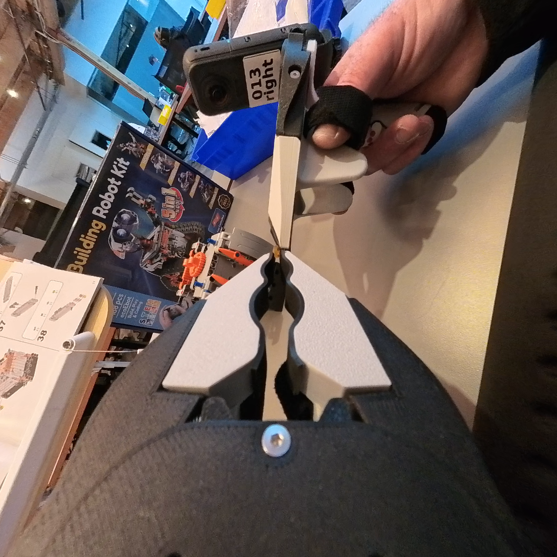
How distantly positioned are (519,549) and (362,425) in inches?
1.11

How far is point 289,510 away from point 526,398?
136 mm

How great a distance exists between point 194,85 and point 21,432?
375mm

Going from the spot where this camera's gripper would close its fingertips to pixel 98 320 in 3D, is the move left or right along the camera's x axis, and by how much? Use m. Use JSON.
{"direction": "left", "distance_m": 0.217}

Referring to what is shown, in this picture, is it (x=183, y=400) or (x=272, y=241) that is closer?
(x=183, y=400)

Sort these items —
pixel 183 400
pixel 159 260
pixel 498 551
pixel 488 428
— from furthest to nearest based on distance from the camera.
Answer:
pixel 159 260, pixel 488 428, pixel 183 400, pixel 498 551

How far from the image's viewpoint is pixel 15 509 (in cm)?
22.1

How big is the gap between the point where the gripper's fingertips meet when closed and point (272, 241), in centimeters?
20.1

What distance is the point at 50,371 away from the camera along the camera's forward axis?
25.4 centimetres

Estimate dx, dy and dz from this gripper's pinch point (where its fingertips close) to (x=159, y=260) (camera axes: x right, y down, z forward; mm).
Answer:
(-220, -17, 281)

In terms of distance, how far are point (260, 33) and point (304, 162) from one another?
0.423 feet

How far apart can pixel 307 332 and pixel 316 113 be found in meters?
0.130

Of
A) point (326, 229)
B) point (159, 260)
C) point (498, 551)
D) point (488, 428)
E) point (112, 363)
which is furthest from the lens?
point (159, 260)

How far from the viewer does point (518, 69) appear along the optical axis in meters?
0.176

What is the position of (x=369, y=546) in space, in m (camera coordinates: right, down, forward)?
(0.014, 0.042, 0.037)

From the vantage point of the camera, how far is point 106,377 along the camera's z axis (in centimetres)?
193.2

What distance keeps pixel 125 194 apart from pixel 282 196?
1.206 feet

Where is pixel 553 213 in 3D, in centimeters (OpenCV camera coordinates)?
(14.6, -3.4, 12.4)

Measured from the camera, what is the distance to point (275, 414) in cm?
24.1

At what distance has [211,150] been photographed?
17.80 inches

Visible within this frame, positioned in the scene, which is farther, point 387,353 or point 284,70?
point 284,70

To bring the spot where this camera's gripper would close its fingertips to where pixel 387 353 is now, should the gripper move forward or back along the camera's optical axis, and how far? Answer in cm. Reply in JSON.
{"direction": "back", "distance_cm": 7.9}

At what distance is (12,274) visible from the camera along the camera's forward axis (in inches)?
11.53

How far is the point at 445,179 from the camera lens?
19.1 centimetres

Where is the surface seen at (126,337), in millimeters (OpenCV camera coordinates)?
(-1472, 574, 2261)

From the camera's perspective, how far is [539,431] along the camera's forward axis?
4.11 inches

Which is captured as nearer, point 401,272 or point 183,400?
point 183,400
